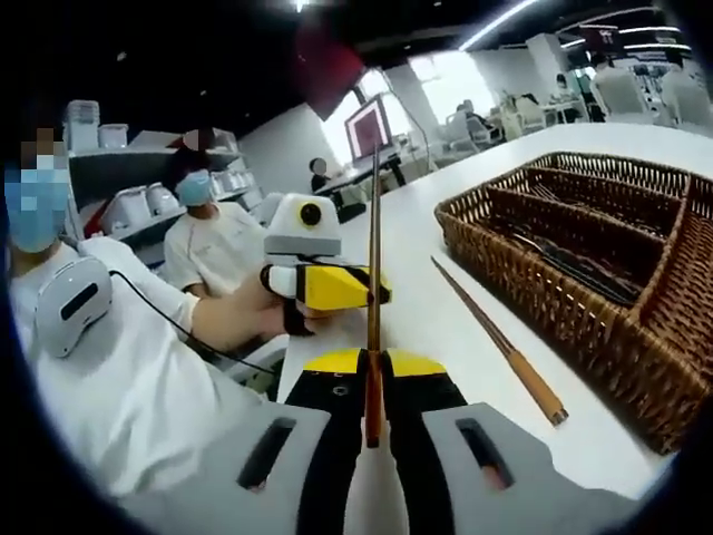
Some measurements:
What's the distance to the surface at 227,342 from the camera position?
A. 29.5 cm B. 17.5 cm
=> A
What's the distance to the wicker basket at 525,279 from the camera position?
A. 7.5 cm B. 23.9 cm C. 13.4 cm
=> C
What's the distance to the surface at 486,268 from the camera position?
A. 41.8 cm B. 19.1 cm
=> B
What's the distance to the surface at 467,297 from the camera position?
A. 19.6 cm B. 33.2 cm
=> A
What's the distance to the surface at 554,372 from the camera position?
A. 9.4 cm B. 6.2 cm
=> A
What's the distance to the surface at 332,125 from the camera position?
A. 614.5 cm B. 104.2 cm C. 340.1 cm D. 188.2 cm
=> C
